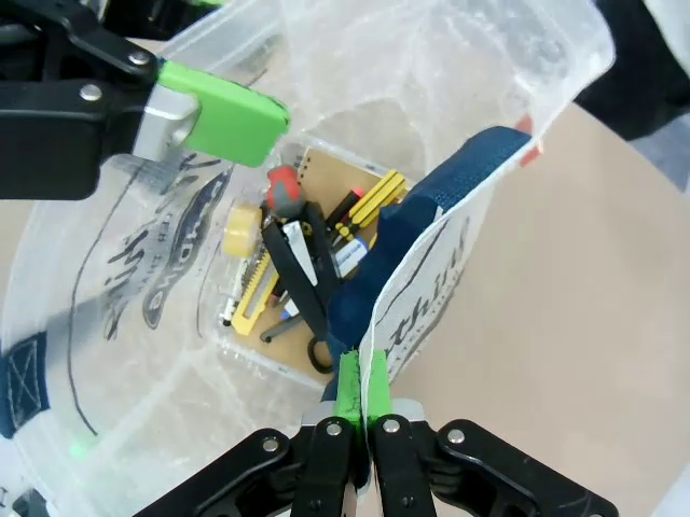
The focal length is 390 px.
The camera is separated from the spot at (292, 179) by 33cm.
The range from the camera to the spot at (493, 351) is 39cm.
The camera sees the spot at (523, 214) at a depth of 38cm.
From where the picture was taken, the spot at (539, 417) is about 39cm away.
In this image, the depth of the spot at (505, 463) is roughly 8cm.
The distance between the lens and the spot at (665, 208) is 37cm.
